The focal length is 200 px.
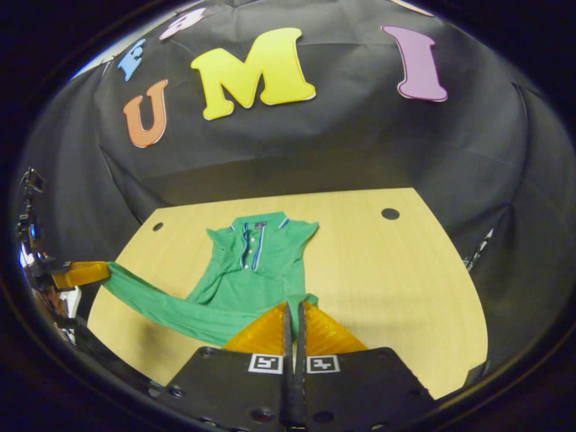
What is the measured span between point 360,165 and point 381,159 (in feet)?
0.234

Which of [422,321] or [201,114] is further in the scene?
[201,114]

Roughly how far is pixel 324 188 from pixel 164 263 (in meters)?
0.576

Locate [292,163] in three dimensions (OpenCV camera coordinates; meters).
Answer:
(0.012, -0.177, 0.549)

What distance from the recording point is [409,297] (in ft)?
0.943

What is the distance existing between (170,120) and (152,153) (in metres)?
0.181

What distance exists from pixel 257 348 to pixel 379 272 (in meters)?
0.356

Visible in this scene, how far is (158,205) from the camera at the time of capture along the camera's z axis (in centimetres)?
76.7

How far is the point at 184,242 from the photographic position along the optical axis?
0.538 metres

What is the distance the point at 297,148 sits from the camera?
20.01 inches

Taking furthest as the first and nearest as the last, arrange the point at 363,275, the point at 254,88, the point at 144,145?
the point at 144,145 > the point at 254,88 > the point at 363,275

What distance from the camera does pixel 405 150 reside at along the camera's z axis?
45.1cm

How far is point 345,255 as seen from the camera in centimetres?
41.0

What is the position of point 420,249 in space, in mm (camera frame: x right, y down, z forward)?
(318, 90, 372)

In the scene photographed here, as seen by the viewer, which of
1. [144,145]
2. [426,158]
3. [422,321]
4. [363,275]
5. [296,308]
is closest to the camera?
[296,308]

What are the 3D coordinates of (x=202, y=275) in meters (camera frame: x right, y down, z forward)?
(-0.215, 0.165, 0.423)

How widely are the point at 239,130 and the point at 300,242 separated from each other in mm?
394

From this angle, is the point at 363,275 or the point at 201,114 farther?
the point at 201,114

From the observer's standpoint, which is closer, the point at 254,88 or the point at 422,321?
the point at 422,321

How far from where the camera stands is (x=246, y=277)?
401mm

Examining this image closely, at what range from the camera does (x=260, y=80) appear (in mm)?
386

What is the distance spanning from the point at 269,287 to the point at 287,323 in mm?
287

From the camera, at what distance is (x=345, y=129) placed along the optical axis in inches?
17.41
